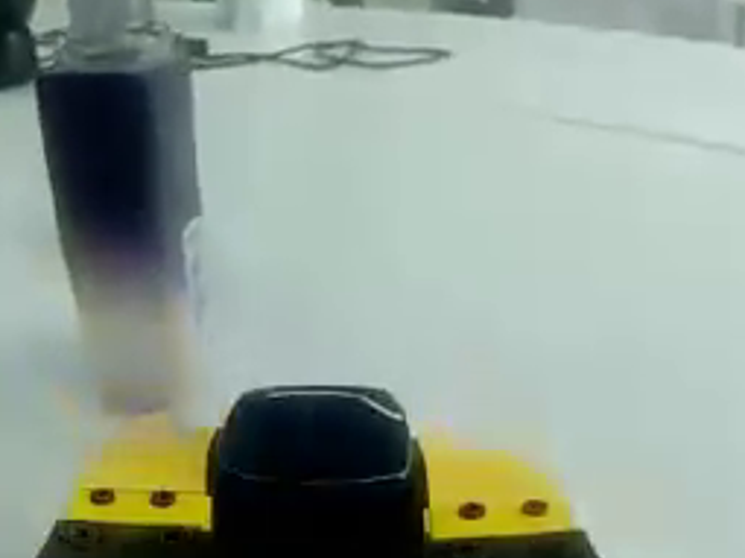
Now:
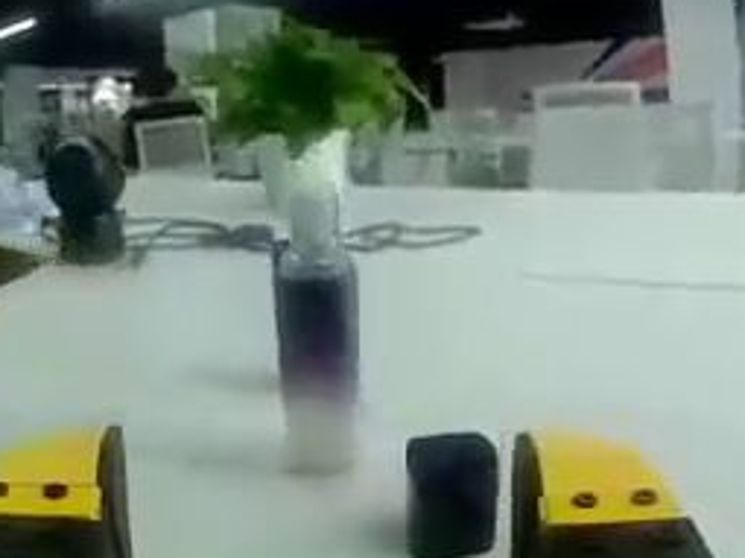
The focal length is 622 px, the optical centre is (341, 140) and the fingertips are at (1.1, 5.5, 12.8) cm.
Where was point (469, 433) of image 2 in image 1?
[358, 385]
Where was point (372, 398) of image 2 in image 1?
[282, 253]
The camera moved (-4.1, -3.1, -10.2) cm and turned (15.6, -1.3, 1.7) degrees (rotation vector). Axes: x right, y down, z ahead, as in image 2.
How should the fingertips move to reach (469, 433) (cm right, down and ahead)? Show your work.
In image 1: (358, 385)
Lens distortion: too large to triangulate
Estimated depth ~ 19.1 cm
Right of the camera ~ 4.3 cm
Down from the camera ~ 9.9 cm
Offset = (right, down, depth) - fingertips = (4.3, 9.9, 19.1) - (1.1, 5.5, 12.8) = (3.2, 4.4, 6.3) cm
Is that point where the fingertips would close? no
